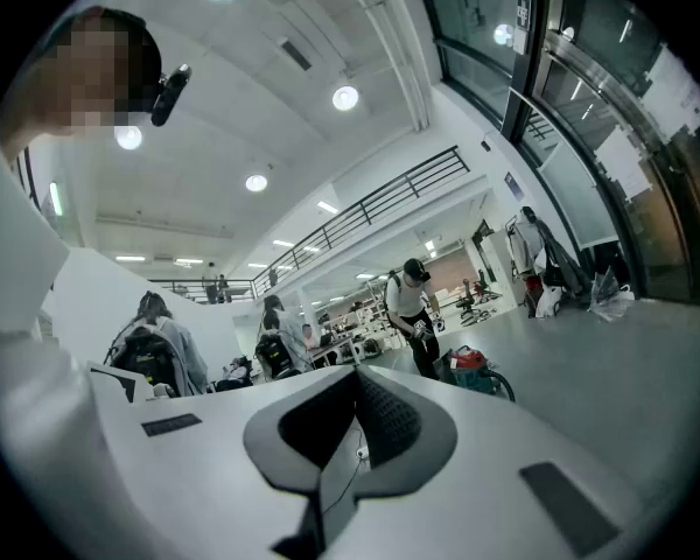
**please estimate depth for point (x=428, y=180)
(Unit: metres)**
3.54

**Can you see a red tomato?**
No

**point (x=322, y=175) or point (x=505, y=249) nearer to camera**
point (x=505, y=249)

